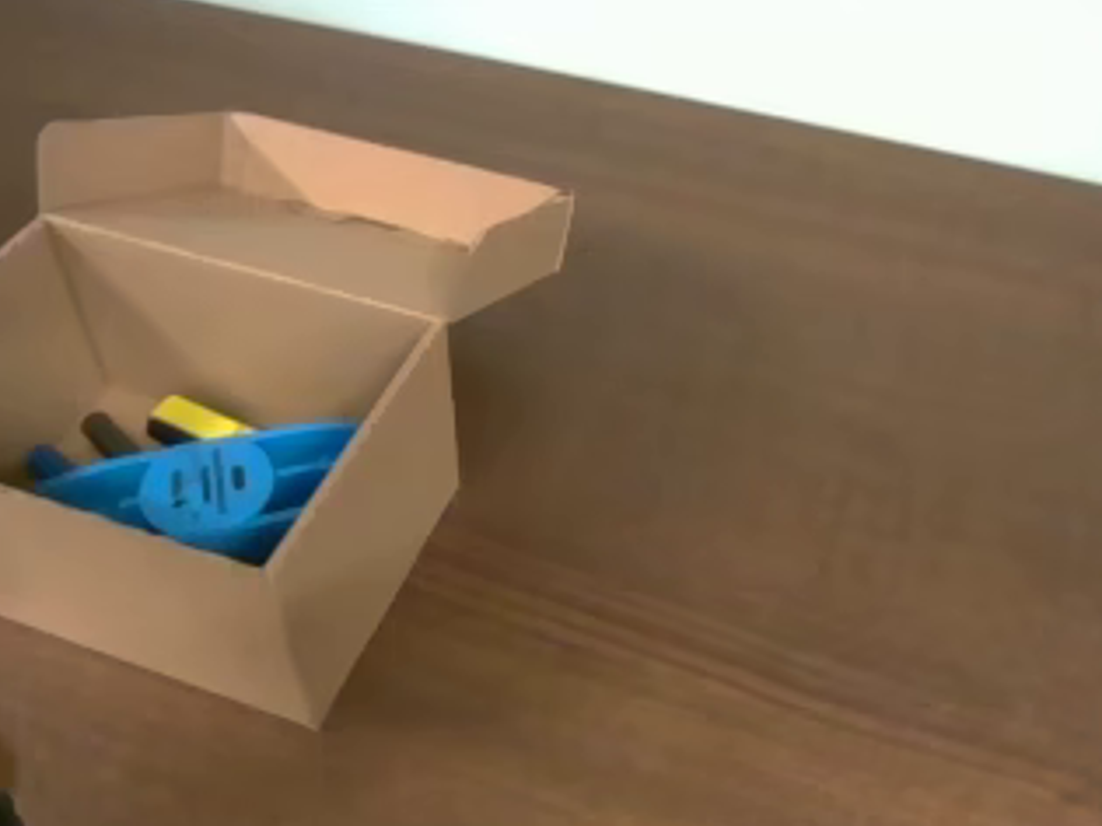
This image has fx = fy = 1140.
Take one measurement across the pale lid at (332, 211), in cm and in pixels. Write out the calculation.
Real size ~ 23.7 cm
Edges: (40, 138), (559, 268)
Size in the image = sqrt((559 - 40)**2 + (268 - 138)**2) = 535 px
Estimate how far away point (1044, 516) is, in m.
0.515
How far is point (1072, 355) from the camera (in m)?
0.589
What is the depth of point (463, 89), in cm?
75.4
